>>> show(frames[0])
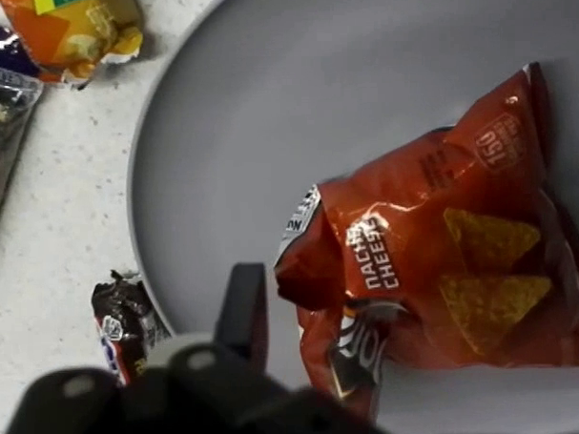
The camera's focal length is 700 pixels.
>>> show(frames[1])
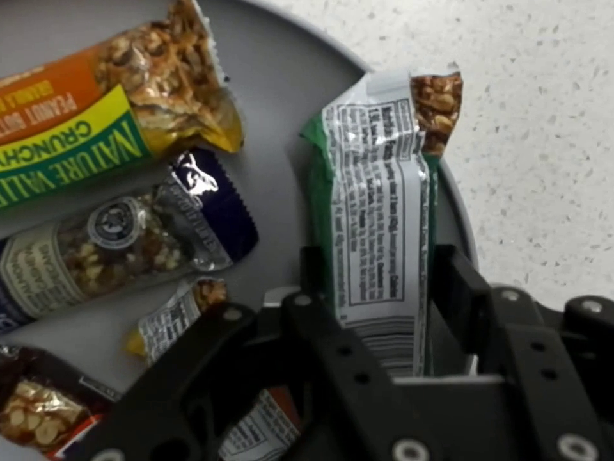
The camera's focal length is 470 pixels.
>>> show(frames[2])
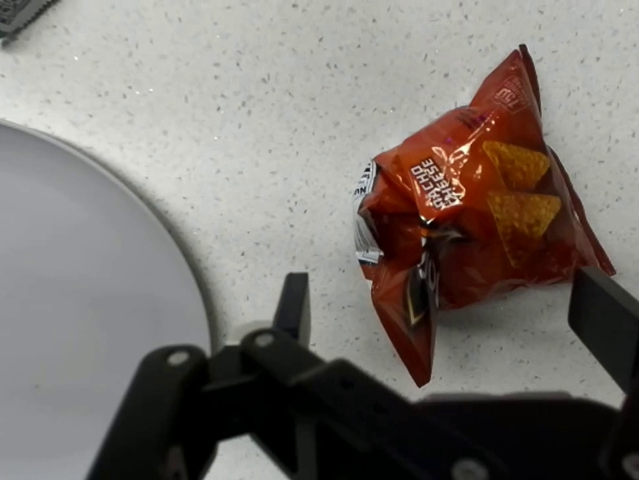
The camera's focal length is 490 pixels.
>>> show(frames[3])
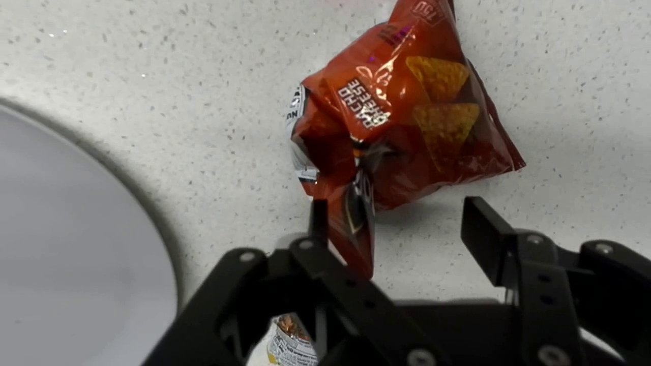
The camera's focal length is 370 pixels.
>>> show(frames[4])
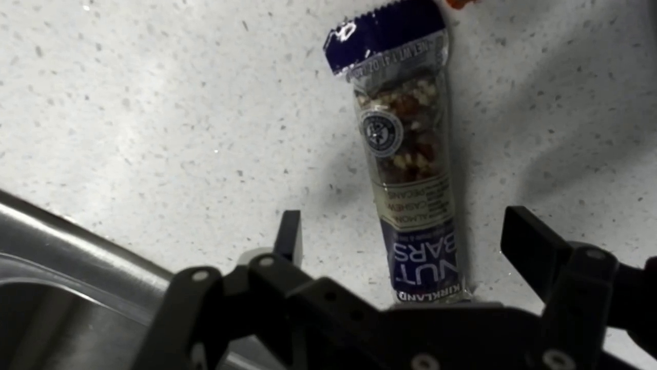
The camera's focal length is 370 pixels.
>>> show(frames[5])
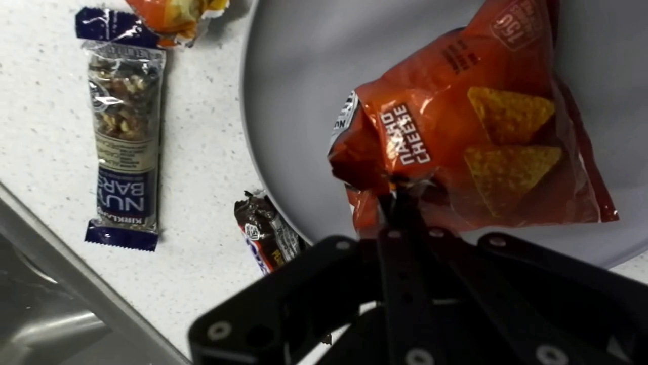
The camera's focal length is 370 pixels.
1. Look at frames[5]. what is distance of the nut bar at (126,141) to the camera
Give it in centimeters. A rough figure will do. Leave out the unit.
21
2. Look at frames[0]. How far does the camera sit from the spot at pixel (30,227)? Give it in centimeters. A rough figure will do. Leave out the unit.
33
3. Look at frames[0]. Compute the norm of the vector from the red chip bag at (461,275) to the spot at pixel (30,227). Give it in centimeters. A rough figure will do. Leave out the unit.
20
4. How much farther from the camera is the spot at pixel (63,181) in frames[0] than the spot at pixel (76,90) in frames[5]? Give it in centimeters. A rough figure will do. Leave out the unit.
10
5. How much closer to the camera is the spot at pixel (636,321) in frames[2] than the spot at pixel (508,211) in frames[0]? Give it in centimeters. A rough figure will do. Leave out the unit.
13
